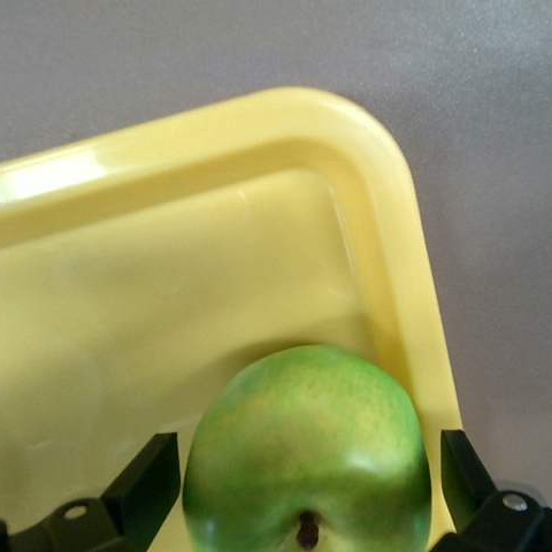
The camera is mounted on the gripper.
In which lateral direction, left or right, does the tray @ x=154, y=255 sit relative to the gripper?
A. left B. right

A

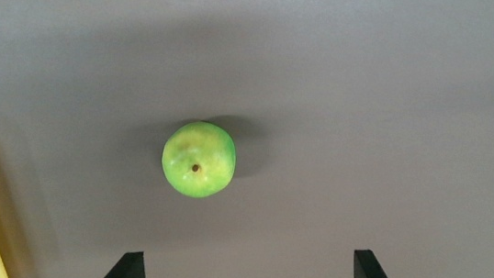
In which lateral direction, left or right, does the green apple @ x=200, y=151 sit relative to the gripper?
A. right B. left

B

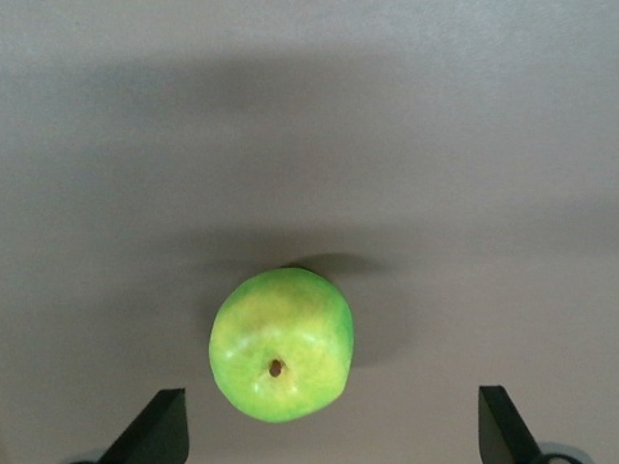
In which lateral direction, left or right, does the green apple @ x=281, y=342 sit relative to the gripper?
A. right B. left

B

